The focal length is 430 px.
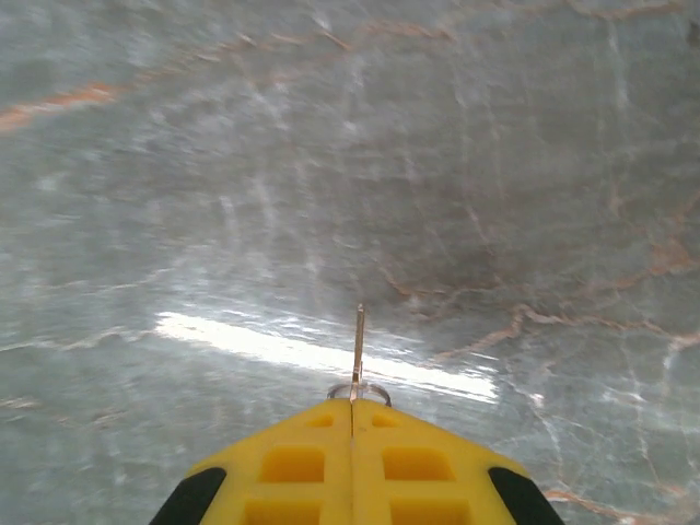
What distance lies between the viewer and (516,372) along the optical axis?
14.0 centimetres

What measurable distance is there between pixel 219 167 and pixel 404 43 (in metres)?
0.07

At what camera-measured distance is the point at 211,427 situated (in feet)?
0.52

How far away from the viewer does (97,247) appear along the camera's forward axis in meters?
0.15

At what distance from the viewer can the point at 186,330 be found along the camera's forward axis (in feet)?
0.51

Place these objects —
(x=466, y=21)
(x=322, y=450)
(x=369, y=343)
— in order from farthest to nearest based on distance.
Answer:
(x=369, y=343) > (x=466, y=21) > (x=322, y=450)

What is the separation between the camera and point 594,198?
0.13 meters

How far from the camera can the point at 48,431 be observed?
171mm

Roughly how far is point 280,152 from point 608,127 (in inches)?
3.89

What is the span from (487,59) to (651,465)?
139mm

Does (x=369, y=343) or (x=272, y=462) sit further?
(x=369, y=343)

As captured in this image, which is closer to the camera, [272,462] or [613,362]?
[272,462]

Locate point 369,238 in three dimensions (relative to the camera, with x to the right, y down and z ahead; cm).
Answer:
(0.5, -0.6, 13.9)

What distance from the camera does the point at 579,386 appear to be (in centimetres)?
13.7

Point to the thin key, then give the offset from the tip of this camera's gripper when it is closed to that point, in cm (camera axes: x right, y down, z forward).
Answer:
(359, 348), offset (0.1, -0.5, 5.2)

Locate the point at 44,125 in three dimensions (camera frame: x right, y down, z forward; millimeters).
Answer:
(-108, -47, 148)

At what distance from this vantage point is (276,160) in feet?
0.45

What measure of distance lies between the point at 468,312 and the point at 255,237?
0.07m
